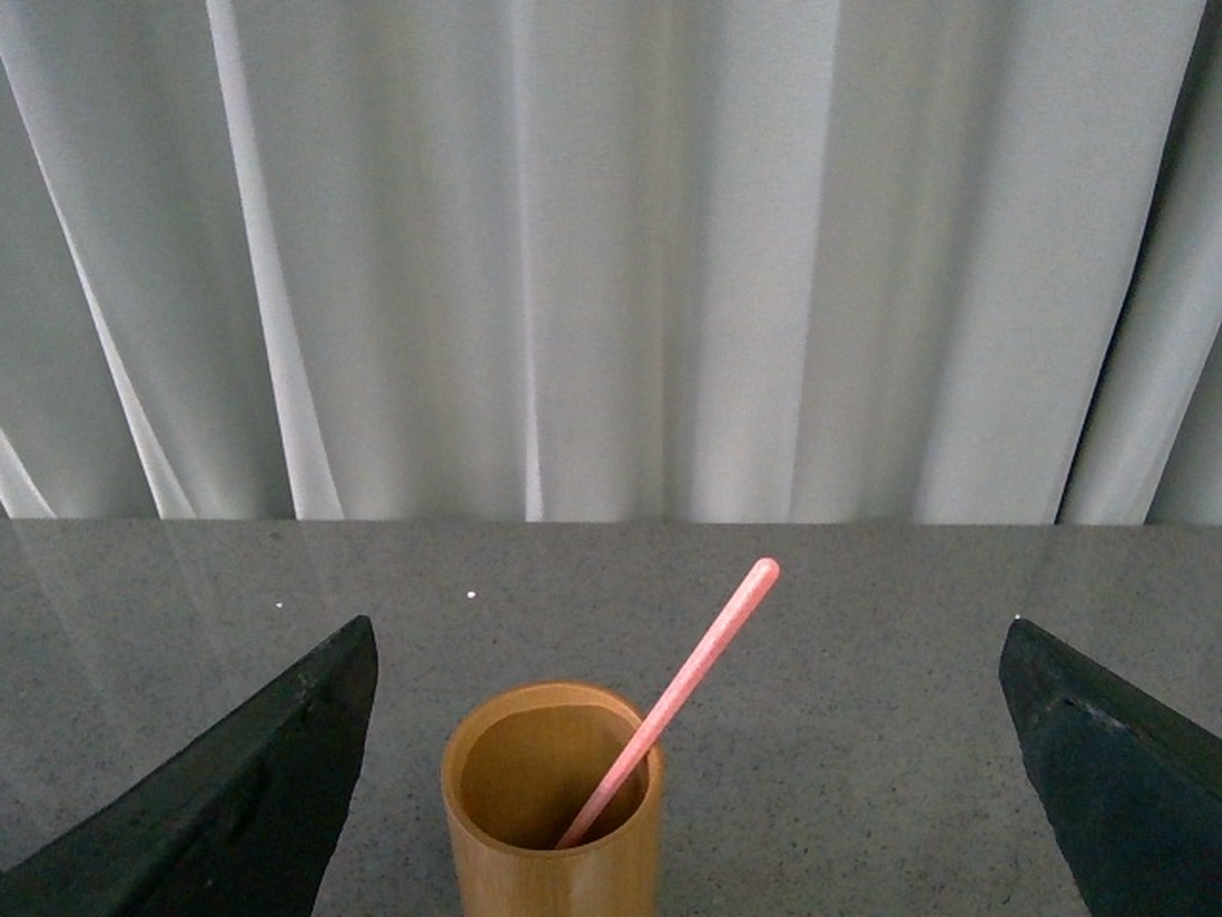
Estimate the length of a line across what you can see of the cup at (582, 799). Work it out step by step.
True size ≈ 7.7 cm
Endpoints: (443, 799), (659, 799)
Size in pixels = 659 - 443 = 216 px
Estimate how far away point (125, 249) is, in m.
0.54
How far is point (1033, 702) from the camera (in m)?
0.09
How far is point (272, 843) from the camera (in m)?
0.07
